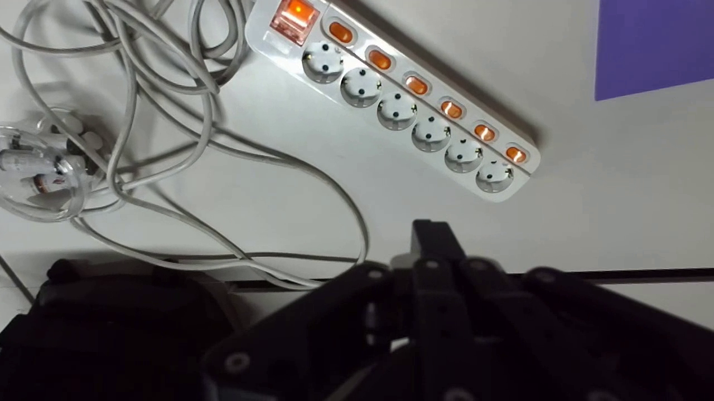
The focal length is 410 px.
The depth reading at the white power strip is 408 mm.
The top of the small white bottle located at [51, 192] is 62 mm above the table.
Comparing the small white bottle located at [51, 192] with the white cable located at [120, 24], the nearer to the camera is the white cable.
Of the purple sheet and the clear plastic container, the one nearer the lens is the purple sheet.
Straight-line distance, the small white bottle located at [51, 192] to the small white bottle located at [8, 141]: 65 mm.
